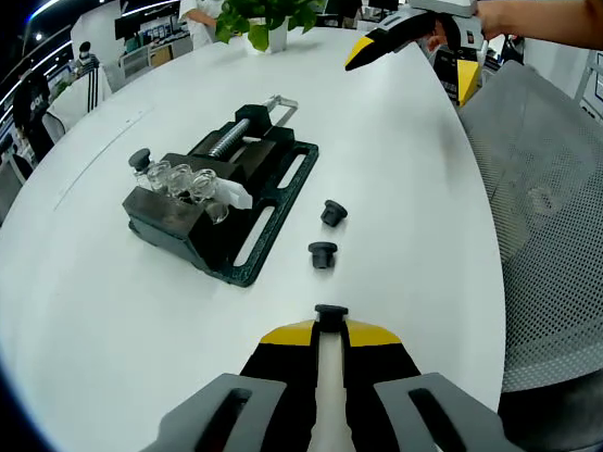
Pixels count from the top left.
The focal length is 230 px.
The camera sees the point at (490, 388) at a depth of 8.4 centimetres.
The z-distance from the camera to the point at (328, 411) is 9.6 centimetres.
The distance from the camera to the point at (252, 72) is 42.8 centimetres.
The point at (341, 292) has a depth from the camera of 14.0 centimetres.
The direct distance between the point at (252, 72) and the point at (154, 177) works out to 42.9 centimetres.
